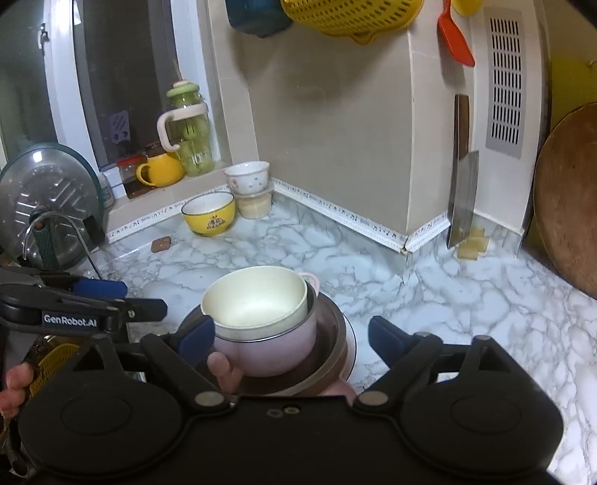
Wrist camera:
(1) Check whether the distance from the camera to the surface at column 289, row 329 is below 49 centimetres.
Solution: yep
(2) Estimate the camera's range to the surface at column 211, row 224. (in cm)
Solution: 59.5 centimetres
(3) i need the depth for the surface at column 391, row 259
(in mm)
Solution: 450 millimetres
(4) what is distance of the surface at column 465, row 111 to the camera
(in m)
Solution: 0.356 metres
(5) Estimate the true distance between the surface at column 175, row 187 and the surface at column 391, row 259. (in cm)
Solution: 53.0 centimetres
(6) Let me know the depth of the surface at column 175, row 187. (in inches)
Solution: 25.3 inches
